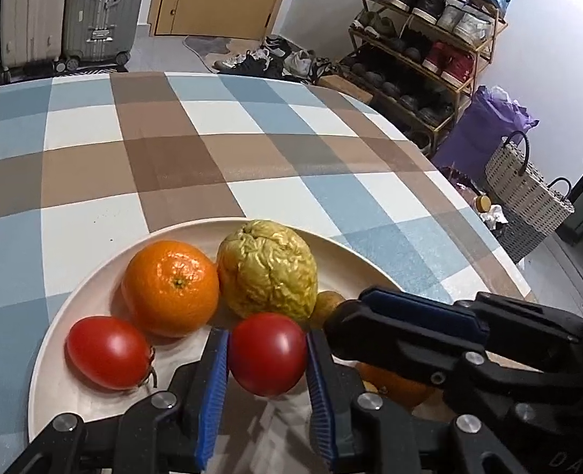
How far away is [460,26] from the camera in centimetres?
117.3

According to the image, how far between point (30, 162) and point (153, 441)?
0.256m

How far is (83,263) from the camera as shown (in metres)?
0.171

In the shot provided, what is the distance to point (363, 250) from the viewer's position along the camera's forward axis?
27.0cm

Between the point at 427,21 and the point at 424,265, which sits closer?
the point at 424,265

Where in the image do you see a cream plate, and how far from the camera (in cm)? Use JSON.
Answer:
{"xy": [61, 324], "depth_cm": 11.7}

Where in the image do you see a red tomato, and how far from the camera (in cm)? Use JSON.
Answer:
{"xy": [268, 354], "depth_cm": 11.2}

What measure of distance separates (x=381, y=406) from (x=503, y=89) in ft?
6.335

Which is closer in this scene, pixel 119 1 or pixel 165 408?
pixel 165 408

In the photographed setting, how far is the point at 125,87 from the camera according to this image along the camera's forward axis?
0.323m

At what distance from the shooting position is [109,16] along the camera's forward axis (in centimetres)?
113.2

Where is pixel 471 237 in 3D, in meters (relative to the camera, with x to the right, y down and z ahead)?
(0.224, -0.002, 0.366)

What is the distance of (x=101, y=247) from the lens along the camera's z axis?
183 mm

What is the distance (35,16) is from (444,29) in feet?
6.304

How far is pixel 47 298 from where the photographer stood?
14.7 centimetres

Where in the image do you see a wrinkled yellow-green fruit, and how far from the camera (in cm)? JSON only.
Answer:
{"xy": [271, 268], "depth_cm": 15.5}

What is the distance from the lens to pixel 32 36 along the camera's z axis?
0.954 metres

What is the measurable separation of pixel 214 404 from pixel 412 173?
1.305ft

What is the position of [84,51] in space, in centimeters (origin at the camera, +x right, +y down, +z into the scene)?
(-99.1, -93.8, 119.7)

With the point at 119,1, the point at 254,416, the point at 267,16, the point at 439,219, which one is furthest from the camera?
the point at 267,16

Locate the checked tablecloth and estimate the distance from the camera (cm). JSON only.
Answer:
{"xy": [169, 158], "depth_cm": 26.2}
